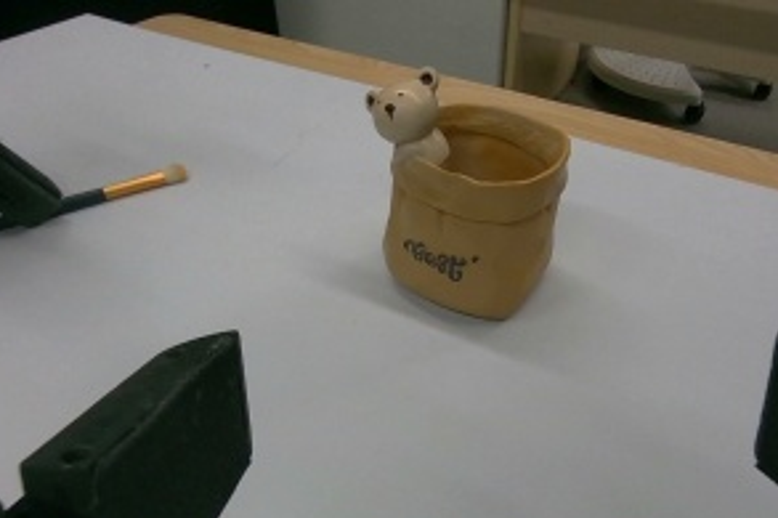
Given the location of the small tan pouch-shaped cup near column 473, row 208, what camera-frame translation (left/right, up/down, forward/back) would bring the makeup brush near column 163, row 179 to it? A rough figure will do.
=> Right by 19 centimetres, down by 4 centimetres, back by 13 centimetres.
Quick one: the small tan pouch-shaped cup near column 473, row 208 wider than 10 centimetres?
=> No.
